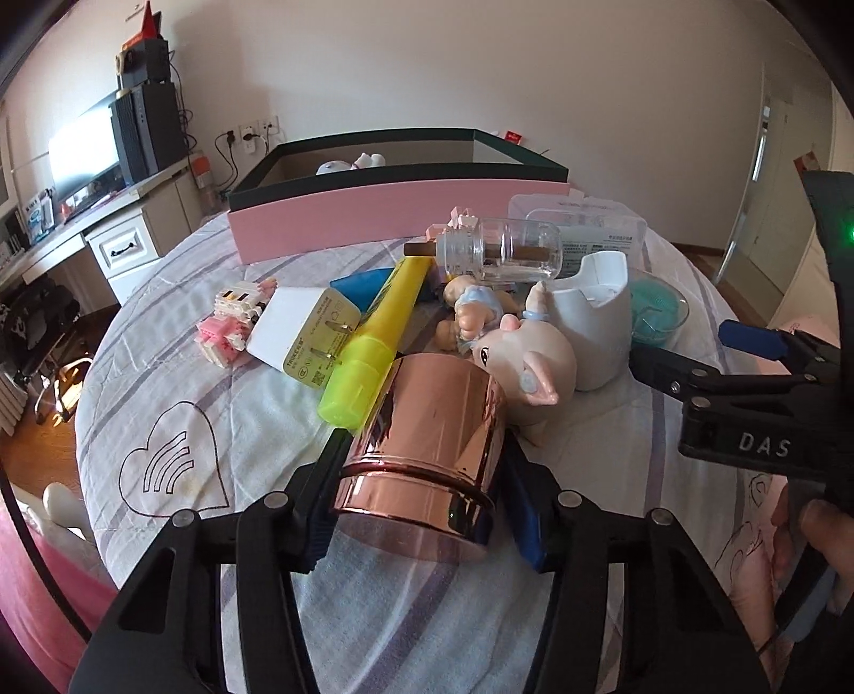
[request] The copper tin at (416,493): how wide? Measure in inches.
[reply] around 1.6 in
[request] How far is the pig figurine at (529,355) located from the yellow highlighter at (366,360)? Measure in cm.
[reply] around 5.8 cm
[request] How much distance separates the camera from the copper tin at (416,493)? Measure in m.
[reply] around 0.075 m
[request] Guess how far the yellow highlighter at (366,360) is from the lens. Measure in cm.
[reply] around 11.9 cm
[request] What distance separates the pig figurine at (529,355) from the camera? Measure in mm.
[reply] around 103 mm
